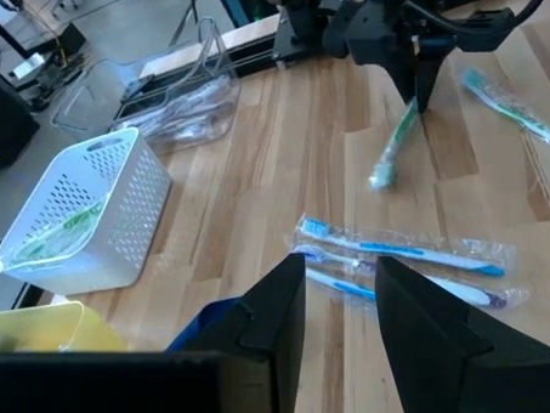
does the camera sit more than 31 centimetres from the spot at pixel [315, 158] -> Yep.
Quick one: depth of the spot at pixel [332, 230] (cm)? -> Approx. 38.2 centimetres.
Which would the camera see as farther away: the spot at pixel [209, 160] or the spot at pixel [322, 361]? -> The spot at pixel [209, 160].
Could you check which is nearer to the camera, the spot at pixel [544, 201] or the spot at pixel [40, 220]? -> The spot at pixel [544, 201].
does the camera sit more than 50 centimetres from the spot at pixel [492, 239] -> Nope.
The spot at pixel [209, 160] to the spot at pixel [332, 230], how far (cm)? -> Approx. 24.0 centimetres.
